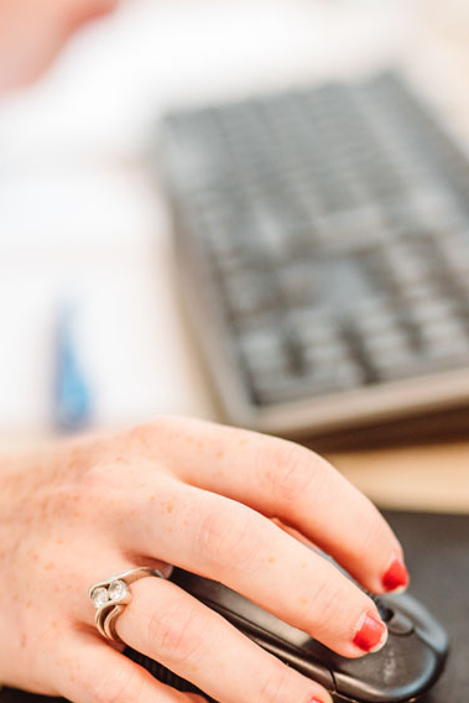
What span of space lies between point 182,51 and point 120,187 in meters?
0.29

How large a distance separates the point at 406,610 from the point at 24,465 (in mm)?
154

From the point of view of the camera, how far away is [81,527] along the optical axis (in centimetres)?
40

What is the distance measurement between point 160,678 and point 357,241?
0.34 m

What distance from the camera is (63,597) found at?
1.29 feet

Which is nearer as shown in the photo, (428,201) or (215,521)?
(215,521)

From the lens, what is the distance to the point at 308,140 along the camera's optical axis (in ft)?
2.66

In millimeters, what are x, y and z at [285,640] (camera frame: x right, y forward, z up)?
(16, 371, -92)

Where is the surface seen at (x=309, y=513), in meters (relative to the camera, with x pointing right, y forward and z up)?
(0.03, 0.39, -0.05)

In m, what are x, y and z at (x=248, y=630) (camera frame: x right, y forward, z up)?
(0.00, 0.38, -0.09)

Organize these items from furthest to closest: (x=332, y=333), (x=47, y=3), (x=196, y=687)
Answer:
1. (x=47, y=3)
2. (x=332, y=333)
3. (x=196, y=687)

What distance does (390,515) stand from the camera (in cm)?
51

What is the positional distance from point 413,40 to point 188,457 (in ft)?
2.76

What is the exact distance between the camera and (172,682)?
1.25 feet

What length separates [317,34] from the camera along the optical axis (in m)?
1.13

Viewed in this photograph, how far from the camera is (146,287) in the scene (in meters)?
0.69

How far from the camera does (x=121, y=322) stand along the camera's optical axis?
0.66 metres

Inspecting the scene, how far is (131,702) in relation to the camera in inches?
14.6

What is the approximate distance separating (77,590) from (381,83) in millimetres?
596

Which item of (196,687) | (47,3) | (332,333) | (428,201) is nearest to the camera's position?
(196,687)

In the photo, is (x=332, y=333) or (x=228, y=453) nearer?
(x=228, y=453)

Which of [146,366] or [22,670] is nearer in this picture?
[22,670]

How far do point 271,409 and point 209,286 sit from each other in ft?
0.40
